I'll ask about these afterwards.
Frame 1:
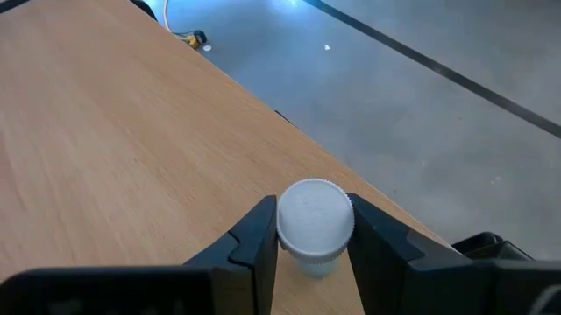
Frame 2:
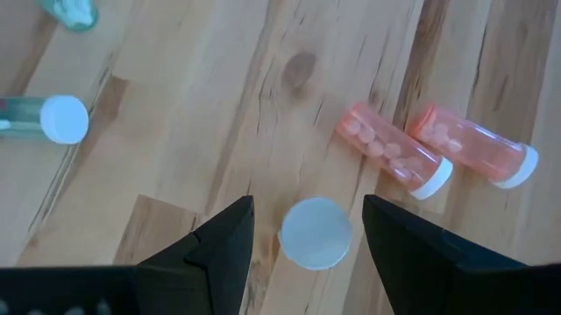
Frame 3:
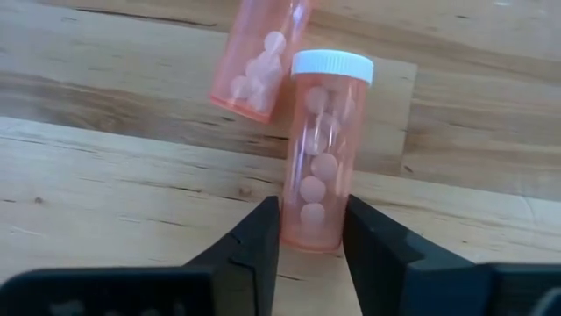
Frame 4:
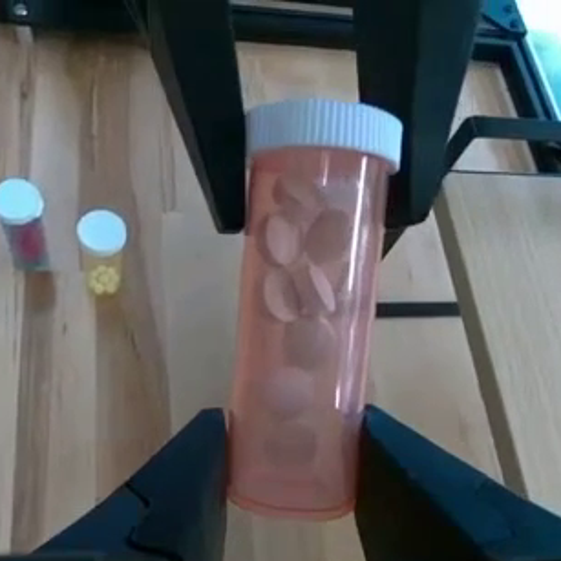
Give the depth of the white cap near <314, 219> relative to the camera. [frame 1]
about 90 millimetres
